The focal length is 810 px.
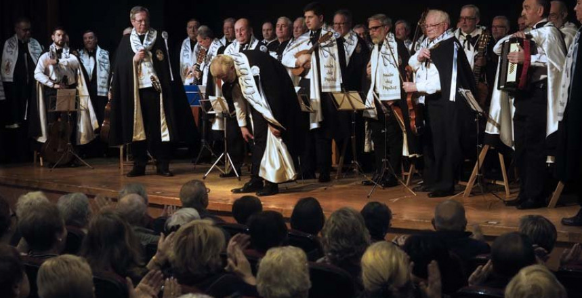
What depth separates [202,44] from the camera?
37.5 feet

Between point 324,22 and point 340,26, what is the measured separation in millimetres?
209

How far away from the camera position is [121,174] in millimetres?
10176

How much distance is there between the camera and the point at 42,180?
9.58 meters

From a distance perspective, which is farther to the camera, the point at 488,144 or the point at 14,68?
the point at 14,68

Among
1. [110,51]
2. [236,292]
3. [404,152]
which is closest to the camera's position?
[236,292]

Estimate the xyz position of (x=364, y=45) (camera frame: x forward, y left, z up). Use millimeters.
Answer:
(9811, -899, 1253)

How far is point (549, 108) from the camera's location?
685 cm

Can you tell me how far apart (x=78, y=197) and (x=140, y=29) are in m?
4.74

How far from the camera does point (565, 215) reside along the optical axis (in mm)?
6686

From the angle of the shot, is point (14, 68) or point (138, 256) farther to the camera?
point (14, 68)

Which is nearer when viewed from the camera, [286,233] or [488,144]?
[286,233]

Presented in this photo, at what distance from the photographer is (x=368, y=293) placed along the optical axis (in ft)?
10.8

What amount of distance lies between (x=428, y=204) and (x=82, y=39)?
27.6ft

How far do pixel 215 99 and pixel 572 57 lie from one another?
433 cm

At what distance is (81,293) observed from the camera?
9.76ft

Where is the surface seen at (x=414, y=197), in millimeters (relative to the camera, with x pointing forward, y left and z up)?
(7974, -1227, -476)

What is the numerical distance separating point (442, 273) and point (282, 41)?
650 cm

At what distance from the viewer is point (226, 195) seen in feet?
27.0

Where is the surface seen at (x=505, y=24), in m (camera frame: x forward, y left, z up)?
(9.75, -2.60, 1.50)

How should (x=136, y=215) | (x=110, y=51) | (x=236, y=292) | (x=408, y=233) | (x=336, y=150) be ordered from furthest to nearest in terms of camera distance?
(x=110, y=51), (x=336, y=150), (x=408, y=233), (x=136, y=215), (x=236, y=292)

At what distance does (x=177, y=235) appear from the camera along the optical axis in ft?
11.9

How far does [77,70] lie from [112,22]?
91.5 inches
